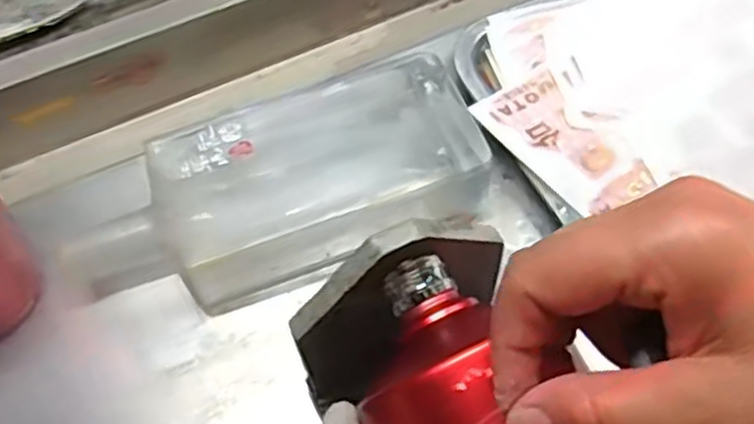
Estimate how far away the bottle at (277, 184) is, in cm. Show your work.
Endpoints: (67, 269), (475, 124)
True size ≈ 23.9 cm
Apparent size = √((475 - 67)² + (269 - 124)²) = 433 px
Focal length ≈ 760 px
Depth = focal length · true size / apparent size = 760 · 23.9 / 433 = 41.9 cm
